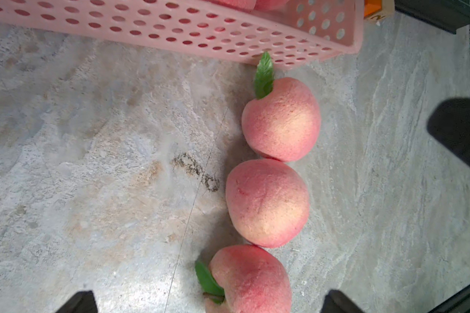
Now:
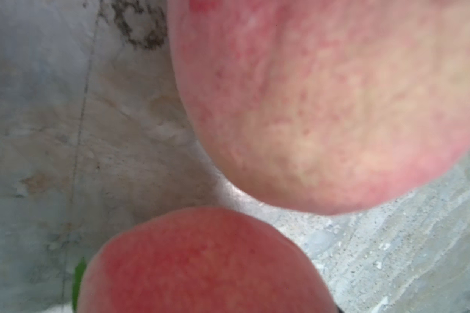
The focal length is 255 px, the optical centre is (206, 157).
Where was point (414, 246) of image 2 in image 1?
[319, 284]
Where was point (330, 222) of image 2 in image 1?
hidden
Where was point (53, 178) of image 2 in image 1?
[177, 236]
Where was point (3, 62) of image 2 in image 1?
[172, 195]
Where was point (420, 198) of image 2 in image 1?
[317, 257]
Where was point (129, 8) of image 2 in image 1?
[209, 179]
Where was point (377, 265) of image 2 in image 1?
[302, 293]
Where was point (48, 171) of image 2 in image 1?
[176, 233]
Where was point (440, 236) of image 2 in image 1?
[331, 280]
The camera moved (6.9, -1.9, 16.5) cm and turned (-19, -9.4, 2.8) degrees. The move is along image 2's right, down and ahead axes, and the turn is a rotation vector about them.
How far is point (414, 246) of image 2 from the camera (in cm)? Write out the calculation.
Same point in image 1: (319, 284)
Lens distortion: small, but non-square pixels can throw off triangulation
Depth ≈ 16.4 cm
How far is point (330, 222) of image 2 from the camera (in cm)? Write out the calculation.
Same point in image 1: hidden, so can't triangulate
Depth ≈ 13.7 cm
